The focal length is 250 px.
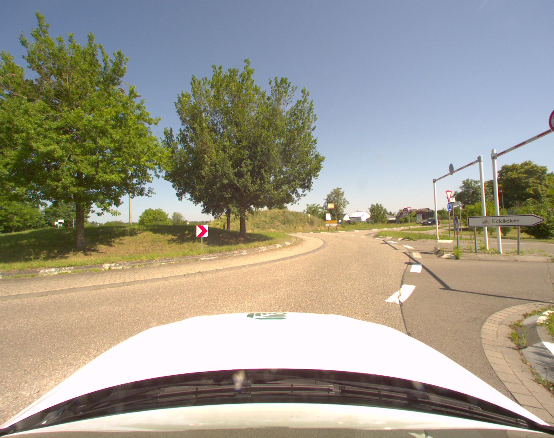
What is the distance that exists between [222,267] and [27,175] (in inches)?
275

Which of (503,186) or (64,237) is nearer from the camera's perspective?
(64,237)

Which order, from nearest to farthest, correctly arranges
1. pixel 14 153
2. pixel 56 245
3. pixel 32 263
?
pixel 14 153, pixel 32 263, pixel 56 245

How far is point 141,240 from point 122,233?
155cm

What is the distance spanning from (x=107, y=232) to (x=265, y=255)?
8917mm

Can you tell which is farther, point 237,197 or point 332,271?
point 237,197

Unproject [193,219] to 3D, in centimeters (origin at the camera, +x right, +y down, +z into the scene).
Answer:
(-364, 0, 1036)

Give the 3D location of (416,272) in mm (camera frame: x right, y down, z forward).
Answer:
(3874, 1466, 7084)

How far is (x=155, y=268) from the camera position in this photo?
735cm

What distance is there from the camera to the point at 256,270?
7.48m

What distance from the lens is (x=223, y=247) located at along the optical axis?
1103 cm

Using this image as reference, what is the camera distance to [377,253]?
1077 centimetres

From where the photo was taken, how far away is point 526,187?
47594 millimetres

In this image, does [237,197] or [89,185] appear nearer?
[89,185]

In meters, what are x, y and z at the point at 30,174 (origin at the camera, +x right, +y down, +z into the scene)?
(-8.42, -1.49, 7.88)

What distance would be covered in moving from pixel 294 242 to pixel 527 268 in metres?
10.5

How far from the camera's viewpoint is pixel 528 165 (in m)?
47.8

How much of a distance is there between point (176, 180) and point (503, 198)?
6224 centimetres

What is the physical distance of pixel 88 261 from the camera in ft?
25.0

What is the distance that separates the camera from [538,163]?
154 ft

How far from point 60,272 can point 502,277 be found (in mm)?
11892

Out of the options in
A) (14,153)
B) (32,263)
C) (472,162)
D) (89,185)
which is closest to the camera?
(14,153)

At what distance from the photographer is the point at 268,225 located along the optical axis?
150 ft
